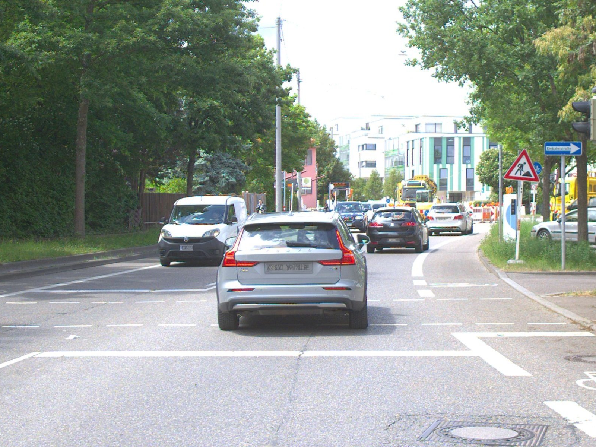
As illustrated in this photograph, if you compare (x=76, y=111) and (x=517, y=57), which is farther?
(x=76, y=111)

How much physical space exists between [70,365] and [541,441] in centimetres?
553

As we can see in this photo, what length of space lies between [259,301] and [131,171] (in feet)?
127

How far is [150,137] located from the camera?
50.2 meters

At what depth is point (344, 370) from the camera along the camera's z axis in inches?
471

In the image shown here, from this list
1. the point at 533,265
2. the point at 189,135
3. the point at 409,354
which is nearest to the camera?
the point at 409,354

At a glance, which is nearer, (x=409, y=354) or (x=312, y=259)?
(x=409, y=354)

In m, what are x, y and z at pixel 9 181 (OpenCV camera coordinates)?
(-9.47, -1.38, 41.75)

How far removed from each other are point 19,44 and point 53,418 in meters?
29.8

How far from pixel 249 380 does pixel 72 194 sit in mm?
35445

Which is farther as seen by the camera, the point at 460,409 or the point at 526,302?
the point at 526,302

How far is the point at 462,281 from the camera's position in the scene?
83.1 feet

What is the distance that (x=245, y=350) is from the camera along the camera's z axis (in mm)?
13724

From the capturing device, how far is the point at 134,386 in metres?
11.0

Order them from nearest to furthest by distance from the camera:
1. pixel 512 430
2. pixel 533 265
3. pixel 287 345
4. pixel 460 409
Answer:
pixel 512 430 → pixel 460 409 → pixel 287 345 → pixel 533 265

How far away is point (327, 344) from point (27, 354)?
10.9 feet

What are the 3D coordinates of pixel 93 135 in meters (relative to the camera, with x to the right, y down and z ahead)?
(-6.17, -2.64, 38.35)

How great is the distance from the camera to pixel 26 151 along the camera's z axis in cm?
4213

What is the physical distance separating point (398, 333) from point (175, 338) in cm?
271

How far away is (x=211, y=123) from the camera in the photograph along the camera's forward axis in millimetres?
49933

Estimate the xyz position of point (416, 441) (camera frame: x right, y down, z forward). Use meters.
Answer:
(0.78, 1.43, 8.44)

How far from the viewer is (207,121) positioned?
163 feet

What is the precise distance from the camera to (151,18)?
36.7 metres
